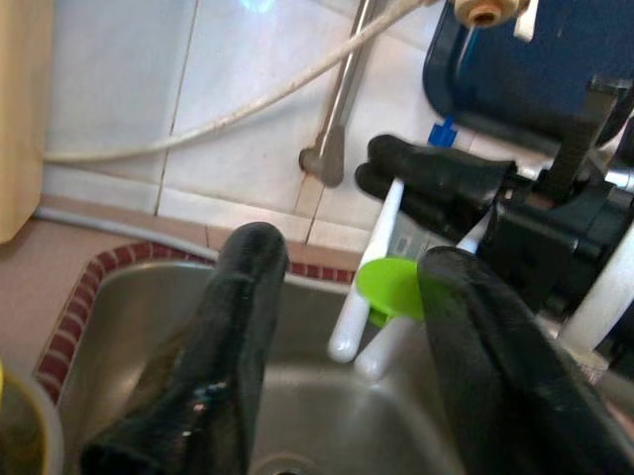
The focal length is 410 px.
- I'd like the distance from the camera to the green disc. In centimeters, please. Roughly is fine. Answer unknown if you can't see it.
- ~12 cm
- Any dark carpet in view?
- No
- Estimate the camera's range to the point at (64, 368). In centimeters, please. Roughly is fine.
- ~24 cm
